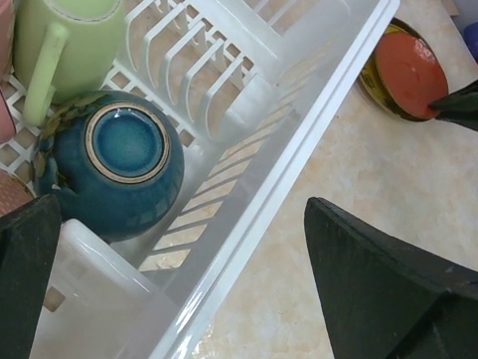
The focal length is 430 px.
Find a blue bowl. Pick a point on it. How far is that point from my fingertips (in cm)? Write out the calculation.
Where the fingertips would meet: pixel (179, 209), depth ≈ 14.9 cm
Blue bowl: pixel (108, 157), depth ≈ 29.4 cm
Forward = object depth - fingertip depth = 29.4 - 14.9 = 14.5 cm
Right of the fingertips ≈ -4.8 cm
Down from the fingertips ≈ -1.6 cm
Distance = sqrt(forward^2 + right^2 + down^2) = sqrt(14.5^2 + (-4.8)^2 + (-1.6)^2) = 15.4 cm
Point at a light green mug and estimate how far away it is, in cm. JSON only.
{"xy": [71, 13], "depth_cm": 27.6}
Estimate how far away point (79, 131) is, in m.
0.29
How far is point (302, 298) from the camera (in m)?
0.41
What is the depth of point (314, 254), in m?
0.14
